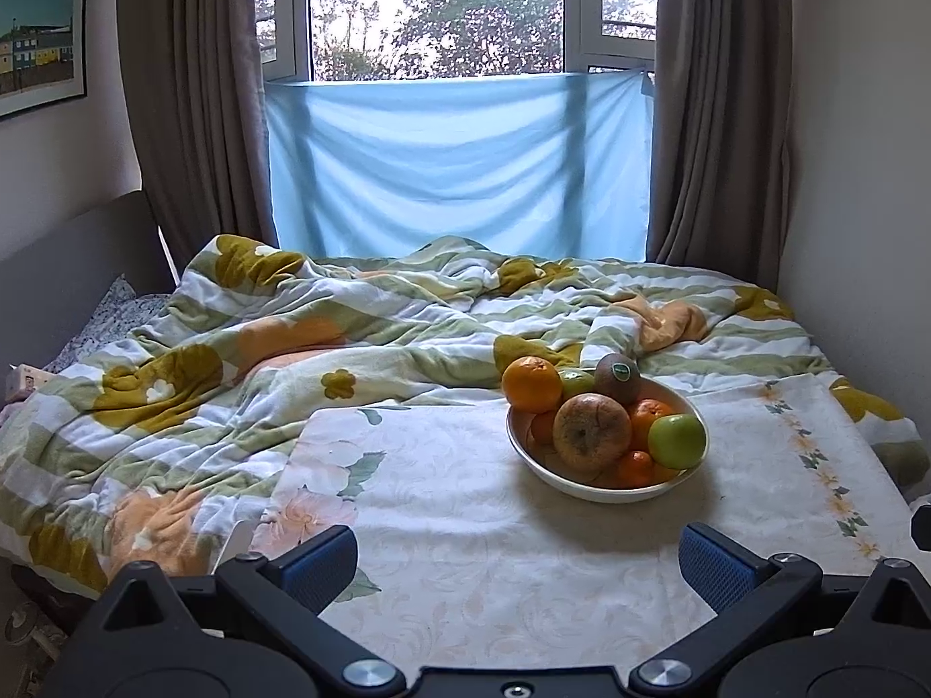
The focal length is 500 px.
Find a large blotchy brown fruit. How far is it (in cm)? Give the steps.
Location: (591, 432)
Endpoints: (567, 399), (615, 467)
Size in pixels = √((615 − 567)² + (467 − 399)²) = 83 px
Actual size ≈ 7.3 cm
Distance = focal length × actual size ÷ size in pixels = 500 × 7.3 ÷ 83 = 44.0 cm
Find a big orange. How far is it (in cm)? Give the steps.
Location: (531, 385)
Endpoints: (501, 385), (563, 385)
Size in pixels = 563 − 501 = 62 px
Actual size ≈ 5.9 cm
Distance = focal length × actual size ÷ size in pixels = 500 × 5.9 ÷ 62 = 47.6 cm
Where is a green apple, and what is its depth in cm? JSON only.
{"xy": [678, 441], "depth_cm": 41.8}
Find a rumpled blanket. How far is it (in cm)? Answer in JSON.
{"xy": [248, 375], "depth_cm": 92.1}
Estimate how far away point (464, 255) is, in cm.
136.5
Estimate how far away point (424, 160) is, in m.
1.476
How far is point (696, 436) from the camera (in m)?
0.423
